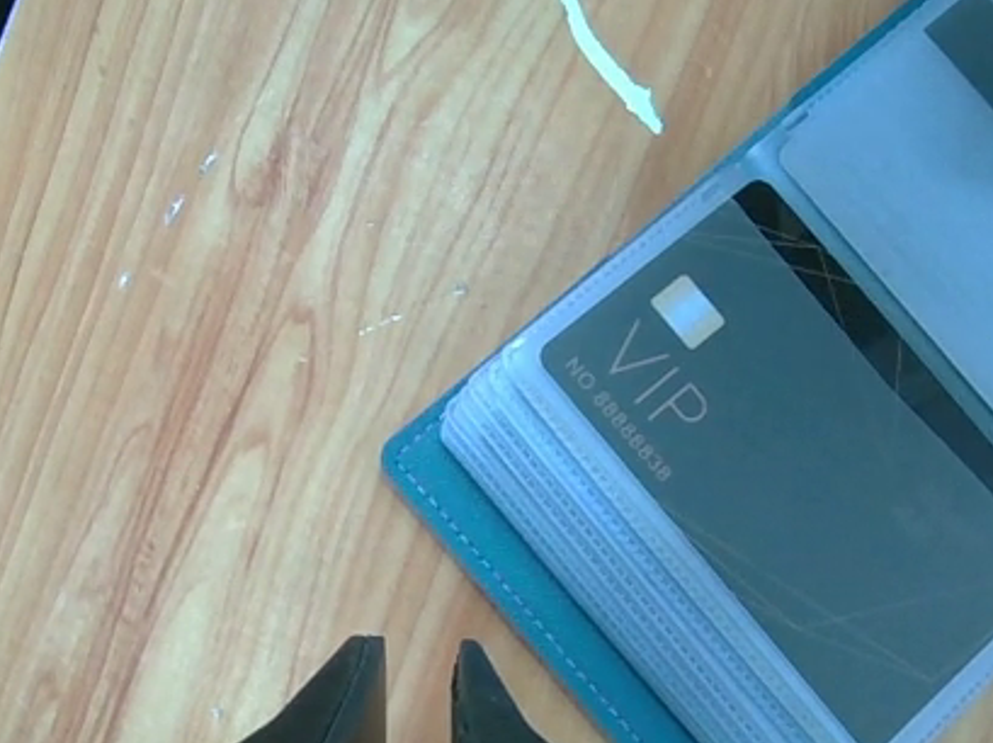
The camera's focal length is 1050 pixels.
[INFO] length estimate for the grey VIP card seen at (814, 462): 84 millimeters
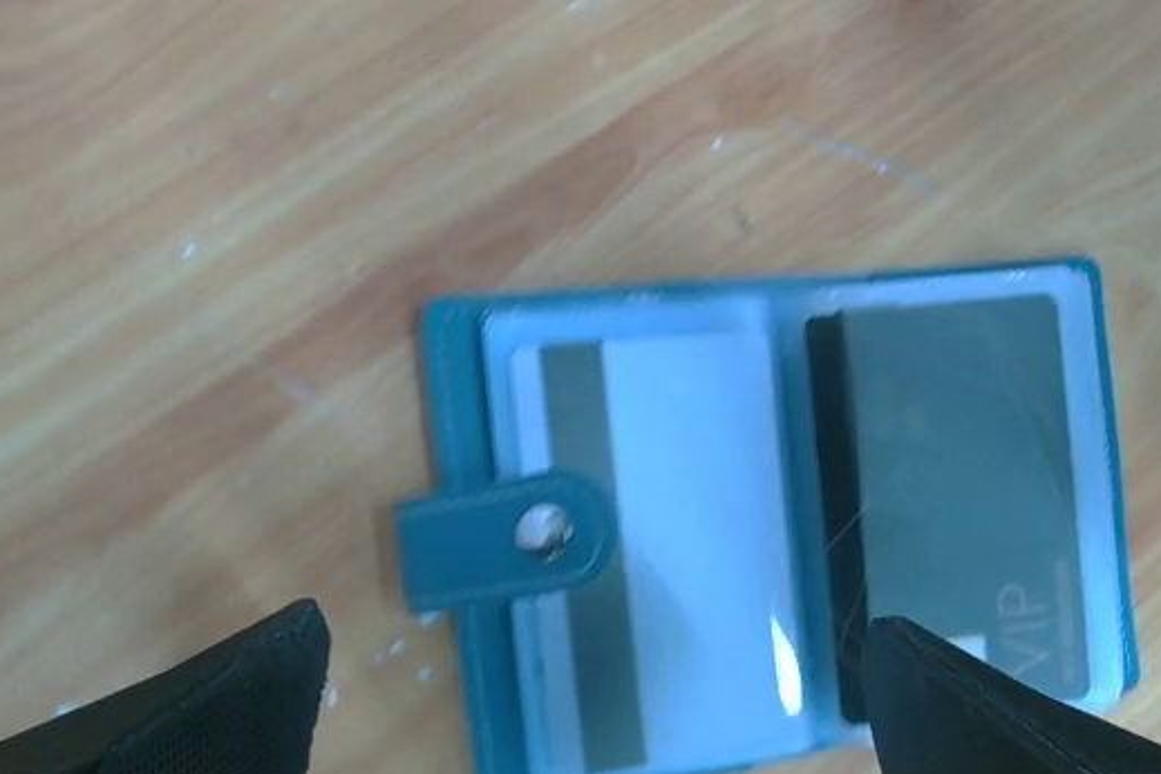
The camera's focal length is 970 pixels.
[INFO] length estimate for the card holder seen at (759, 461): 149 millimeters
